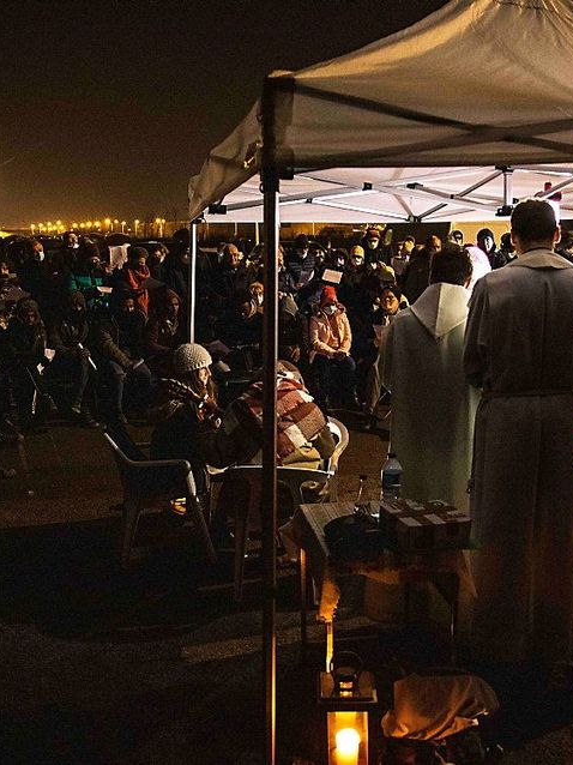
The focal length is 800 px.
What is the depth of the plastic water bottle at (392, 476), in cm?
407.0
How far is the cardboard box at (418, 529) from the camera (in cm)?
340.2
